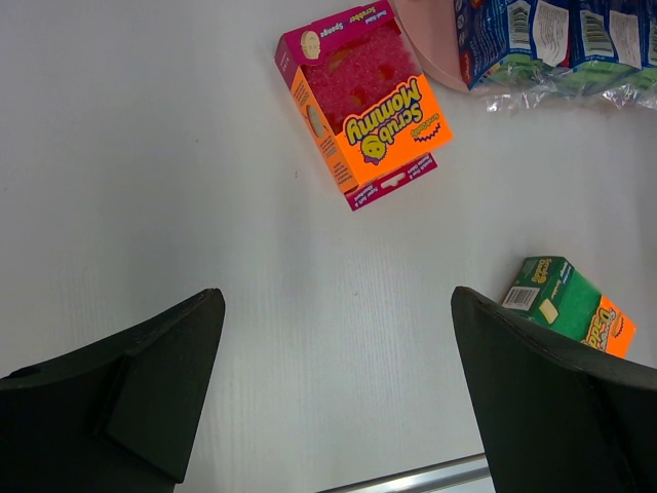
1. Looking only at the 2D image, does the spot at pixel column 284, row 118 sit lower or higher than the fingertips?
higher
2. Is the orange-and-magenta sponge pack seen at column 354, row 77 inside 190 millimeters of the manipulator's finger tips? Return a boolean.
false
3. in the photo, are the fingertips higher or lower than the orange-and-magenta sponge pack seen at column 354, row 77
lower
